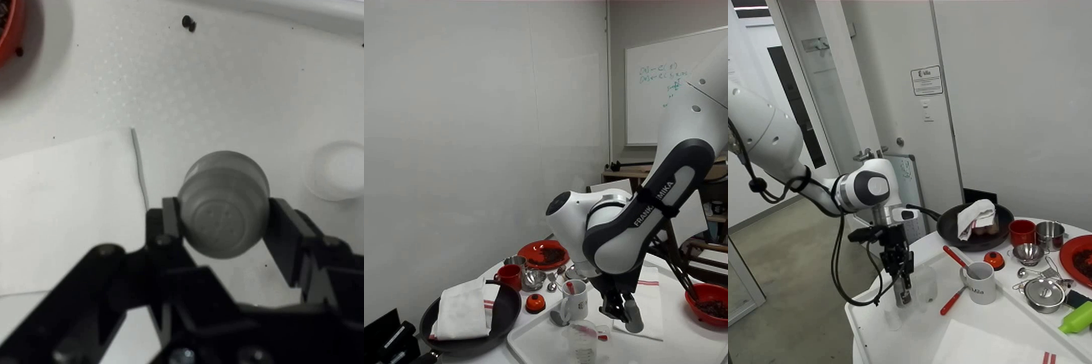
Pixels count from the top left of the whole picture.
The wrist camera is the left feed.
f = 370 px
Checking: how far is the salt cellar at [223, 204] from the white tray at [258, 96] (centimetres)? Answer in JSON. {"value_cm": 19.1}
The white tray at [258, 96] or the salt cellar at [223, 204]: which one is nearer the camera? Answer in JSON. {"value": "salt cellar"}
What is the direct line distance between the white cloth at [16, 217] and pixel [278, 92] (centimetres)? Answer in JSON. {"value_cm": 28.1}
Can you tell how far pixel [177, 136] is from the camera (centimetres)? Answer in JSON. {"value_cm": 33.5}
